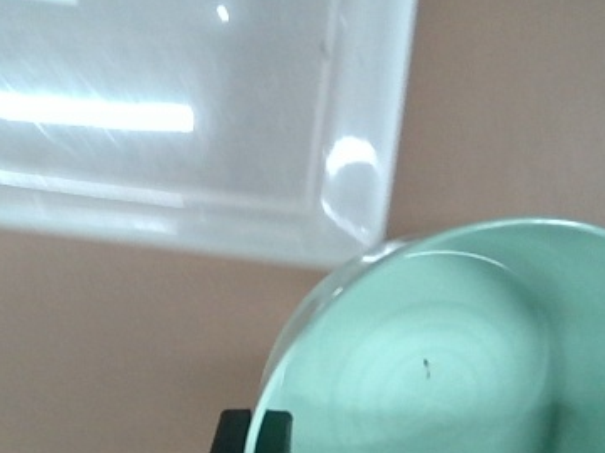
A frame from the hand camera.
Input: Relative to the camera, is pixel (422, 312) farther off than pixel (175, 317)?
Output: no
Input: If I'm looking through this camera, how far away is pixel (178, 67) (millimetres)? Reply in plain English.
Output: Estimated at 315 millimeters.
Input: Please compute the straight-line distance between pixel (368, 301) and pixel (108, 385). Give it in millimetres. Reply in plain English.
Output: That's roughly 191 millimeters.
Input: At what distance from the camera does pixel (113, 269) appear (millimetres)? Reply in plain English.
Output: It's 320 millimeters away.
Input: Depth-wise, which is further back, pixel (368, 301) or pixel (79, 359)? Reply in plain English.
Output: Pixel (79, 359) sits farther back.
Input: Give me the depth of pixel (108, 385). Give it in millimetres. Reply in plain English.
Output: About 324 millimeters from the camera.
